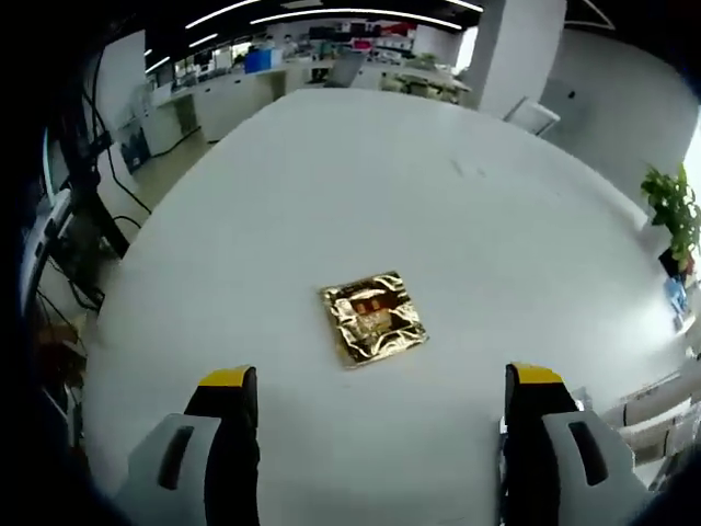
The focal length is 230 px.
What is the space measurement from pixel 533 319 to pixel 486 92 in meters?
2.527

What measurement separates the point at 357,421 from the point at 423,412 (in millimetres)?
42

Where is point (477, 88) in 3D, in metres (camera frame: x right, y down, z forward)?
(1.081, -1.904, 1.706)

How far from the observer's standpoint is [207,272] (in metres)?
0.169

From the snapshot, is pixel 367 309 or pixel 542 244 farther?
pixel 542 244

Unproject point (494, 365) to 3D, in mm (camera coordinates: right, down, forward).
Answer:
(91, 73, 148)

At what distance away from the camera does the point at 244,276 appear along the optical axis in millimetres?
171

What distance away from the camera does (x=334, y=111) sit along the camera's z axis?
0.439 metres

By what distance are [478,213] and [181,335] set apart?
32.7 cm

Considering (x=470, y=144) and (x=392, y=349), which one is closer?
(x=392, y=349)

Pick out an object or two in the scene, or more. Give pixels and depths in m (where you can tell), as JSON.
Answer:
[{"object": "gold sachet", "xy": [372, 318], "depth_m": 0.163}, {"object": "potted plant", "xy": [674, 208]}, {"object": "white table", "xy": [274, 197], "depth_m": 0.233}]

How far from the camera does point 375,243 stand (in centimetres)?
20.5

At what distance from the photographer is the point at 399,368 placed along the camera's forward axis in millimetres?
144

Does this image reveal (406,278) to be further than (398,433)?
Yes

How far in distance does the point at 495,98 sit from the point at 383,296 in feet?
8.591

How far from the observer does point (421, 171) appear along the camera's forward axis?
0.293 meters

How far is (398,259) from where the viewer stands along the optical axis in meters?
0.198

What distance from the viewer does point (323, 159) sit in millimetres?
289
